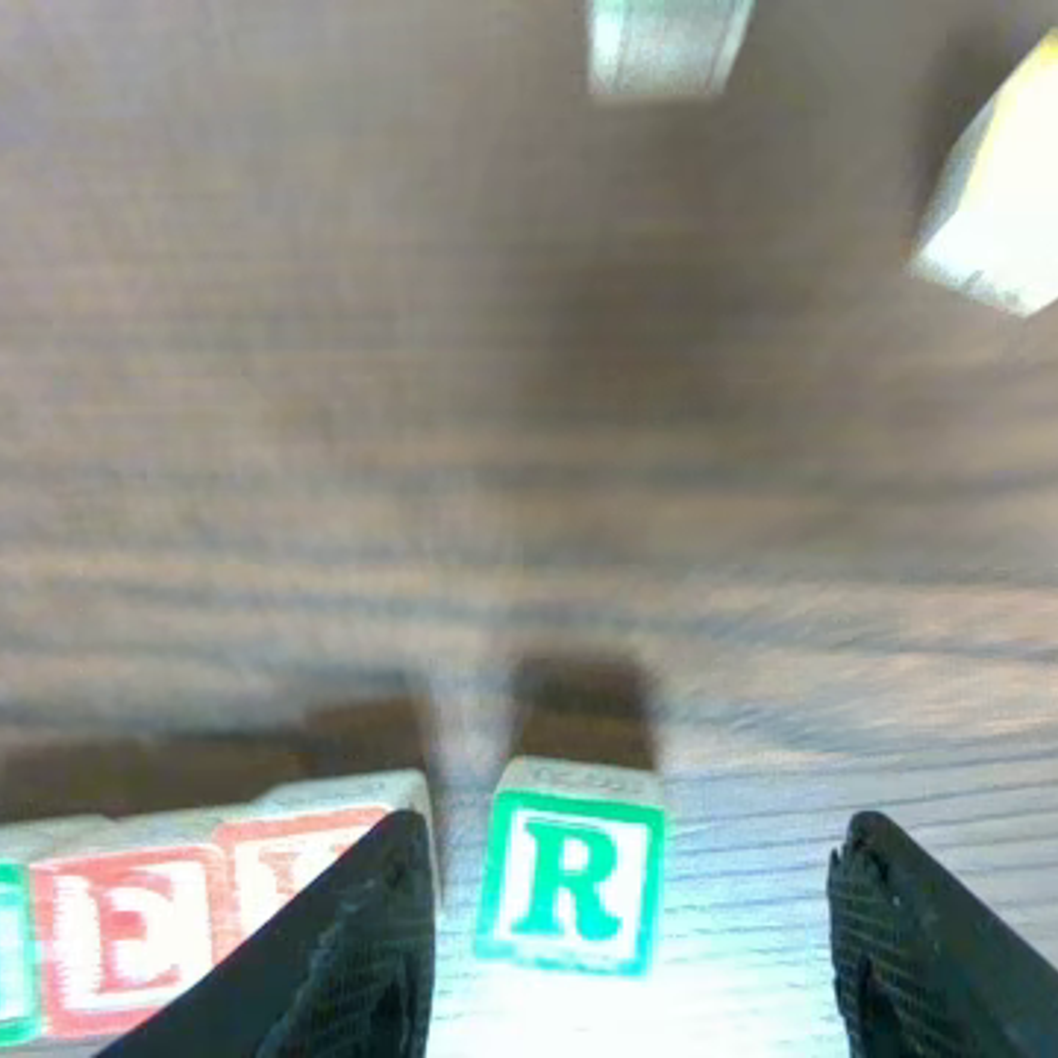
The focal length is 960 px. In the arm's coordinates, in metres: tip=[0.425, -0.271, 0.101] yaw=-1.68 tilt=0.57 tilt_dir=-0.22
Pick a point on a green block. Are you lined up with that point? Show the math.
Green block: pixel (580, 818)
Going straight down, the gripper lands at: (587, 758)
Error right in the image ~ -0.001 m
Error up in the image ~ -0.007 m
Image right, in the arm's axes = (cos(yaw), sin(yaw)) = (cos(-1.68), sin(-1.68)) = (-0.109, -0.994)
Image up, in the arm's axes = (-sin(yaw), cos(yaw)) = (0.994, -0.109)
Move = error right * image right + error up * image up = -0.001 * (-0.109, -0.994) + (-0.007) * (0.994, -0.109) = (-0.007, 0.002) m
New position = tip + move = (0.425, -0.271) + (-0.007, 0.002) = (0.418, -0.269) m
Length of the move = sqrt((-0.007)**2 + 0.002**2) = 0.007 m
Lined up (within 0.02 m)? 0.007 < 0.02, so yes
